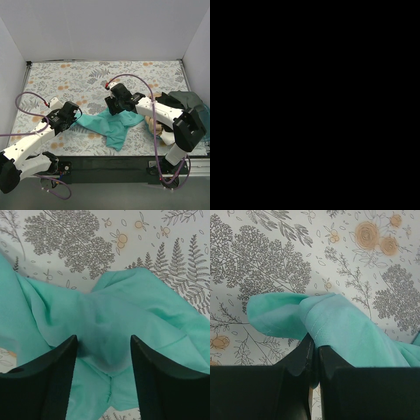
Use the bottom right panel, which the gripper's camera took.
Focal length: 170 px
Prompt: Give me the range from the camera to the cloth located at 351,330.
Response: roughly 15.4 centimetres

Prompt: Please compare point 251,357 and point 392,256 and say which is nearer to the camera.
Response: point 251,357

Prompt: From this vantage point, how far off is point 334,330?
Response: roughly 13.2 centimetres

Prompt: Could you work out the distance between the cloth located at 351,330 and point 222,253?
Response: roughly 17.3 centimetres

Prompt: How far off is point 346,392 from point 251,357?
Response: roughly 22.3 centimetres

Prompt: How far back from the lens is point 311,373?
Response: roughly 8.4 centimetres

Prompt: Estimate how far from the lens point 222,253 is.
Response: roughly 20.2 centimetres

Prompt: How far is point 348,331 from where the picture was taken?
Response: roughly 14.9 centimetres

